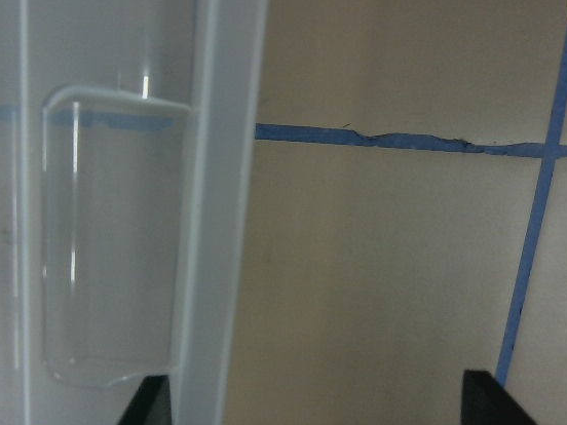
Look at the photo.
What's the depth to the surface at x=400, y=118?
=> About 31.2 centimetres from the camera.
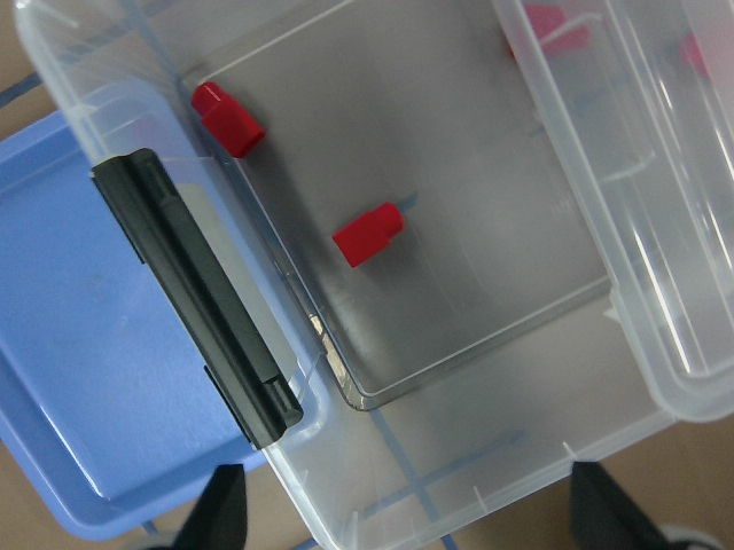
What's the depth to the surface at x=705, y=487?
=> About 51.5 centimetres from the camera.
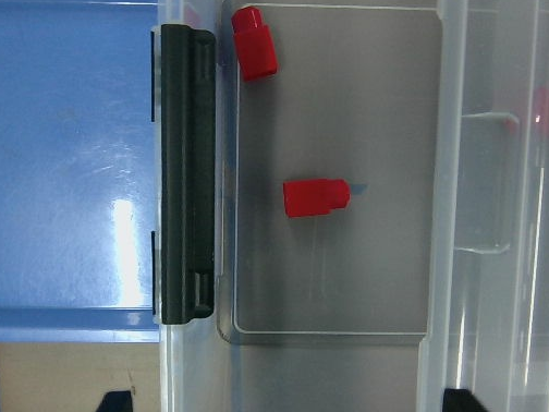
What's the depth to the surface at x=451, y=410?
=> About 13.9 centimetres from the camera.
